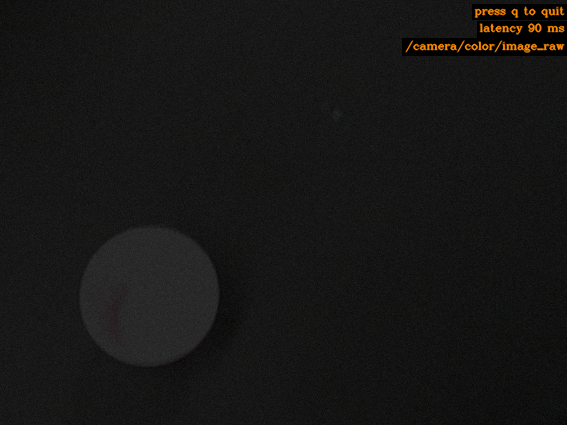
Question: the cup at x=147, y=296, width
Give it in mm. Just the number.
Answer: 79

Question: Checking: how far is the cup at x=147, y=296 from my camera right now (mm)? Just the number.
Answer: 498

